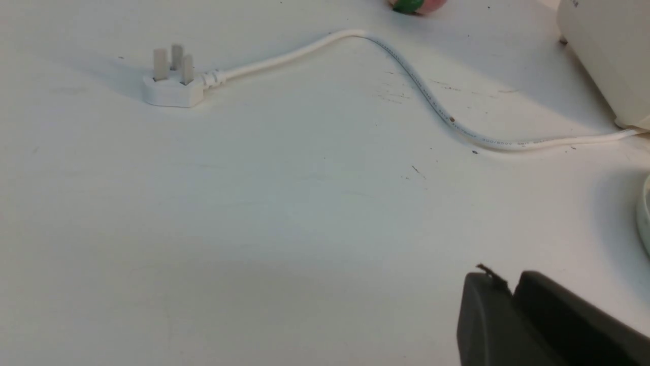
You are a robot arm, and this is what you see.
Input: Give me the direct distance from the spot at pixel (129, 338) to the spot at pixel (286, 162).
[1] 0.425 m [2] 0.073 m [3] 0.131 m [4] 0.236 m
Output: 3
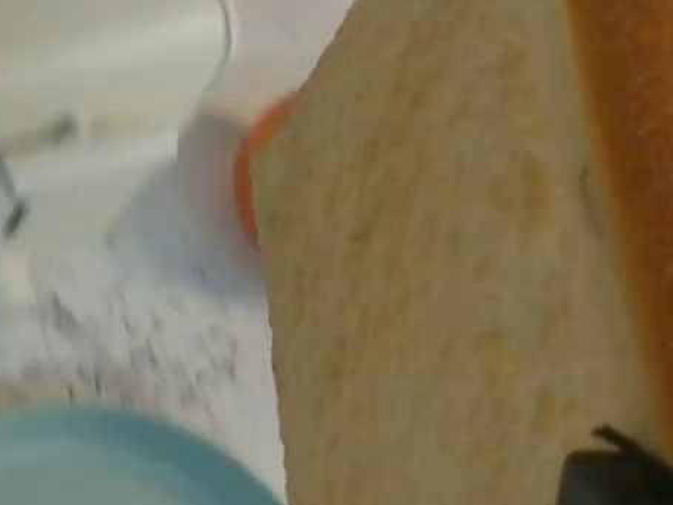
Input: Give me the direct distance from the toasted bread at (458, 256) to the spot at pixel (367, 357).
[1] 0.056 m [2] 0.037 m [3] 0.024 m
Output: 2
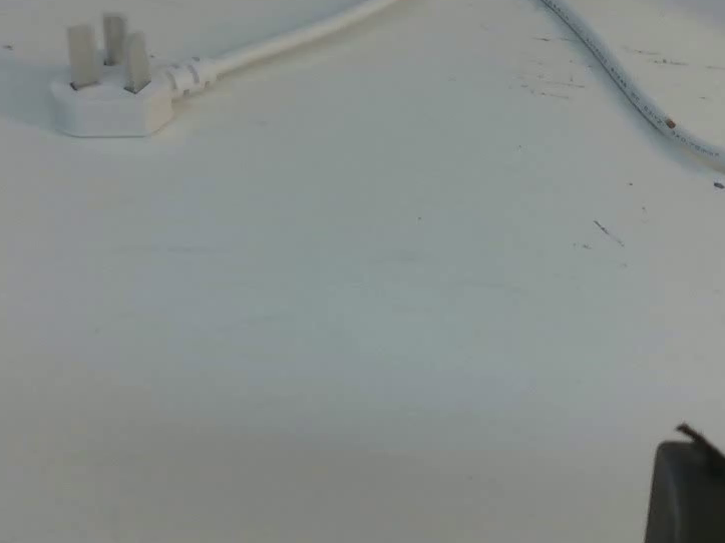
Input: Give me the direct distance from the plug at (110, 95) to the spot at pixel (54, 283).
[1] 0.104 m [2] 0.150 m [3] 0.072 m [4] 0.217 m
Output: 3
